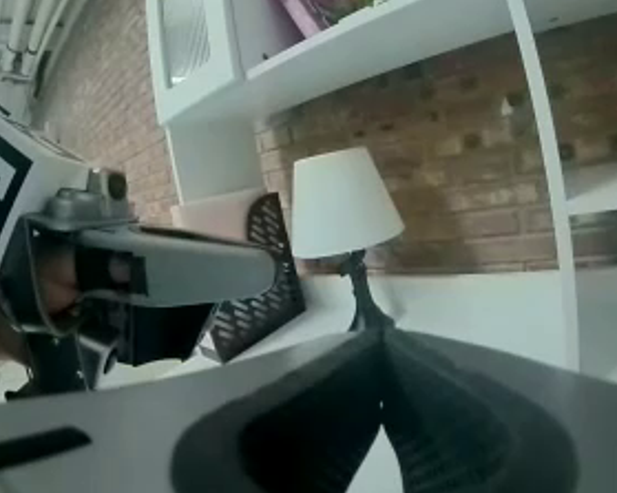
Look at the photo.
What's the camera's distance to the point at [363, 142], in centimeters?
72.8
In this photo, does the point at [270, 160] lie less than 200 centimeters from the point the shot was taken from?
yes
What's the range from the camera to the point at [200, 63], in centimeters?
54.8
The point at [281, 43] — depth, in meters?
0.539
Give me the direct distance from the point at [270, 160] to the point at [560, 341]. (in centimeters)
81.9
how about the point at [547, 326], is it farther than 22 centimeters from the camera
yes
